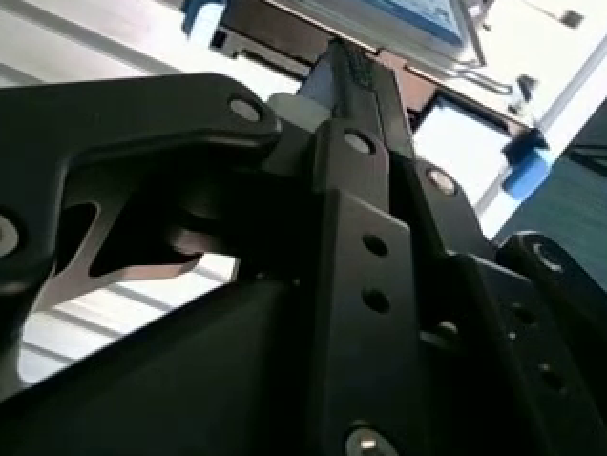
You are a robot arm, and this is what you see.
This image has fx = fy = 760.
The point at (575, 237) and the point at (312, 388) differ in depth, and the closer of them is the point at (312, 388).
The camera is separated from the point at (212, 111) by 0.107 meters.
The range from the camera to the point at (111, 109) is 0.097 meters.
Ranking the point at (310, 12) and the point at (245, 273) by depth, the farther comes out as the point at (310, 12).
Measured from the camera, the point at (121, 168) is 0.094 meters away.
